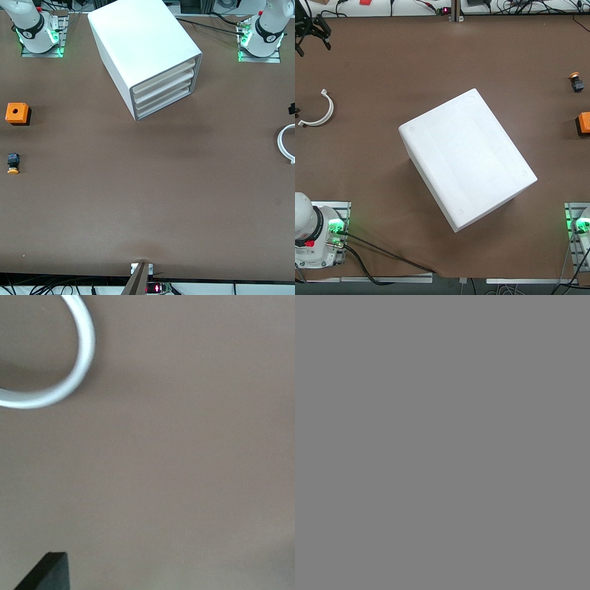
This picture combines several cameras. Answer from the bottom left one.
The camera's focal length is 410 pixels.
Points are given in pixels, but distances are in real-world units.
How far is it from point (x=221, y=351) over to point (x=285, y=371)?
Around 8.4 centimetres.
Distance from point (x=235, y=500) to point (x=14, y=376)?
Around 32.3 centimetres.
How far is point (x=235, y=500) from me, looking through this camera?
Around 56.3 centimetres.
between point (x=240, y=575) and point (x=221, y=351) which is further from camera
Point (x=240, y=575).
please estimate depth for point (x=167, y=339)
Around 45.8 centimetres.
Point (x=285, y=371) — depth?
Around 46.7 centimetres.
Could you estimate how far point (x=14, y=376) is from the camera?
Around 49.0 centimetres.
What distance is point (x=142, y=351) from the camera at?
Around 46.6 centimetres.
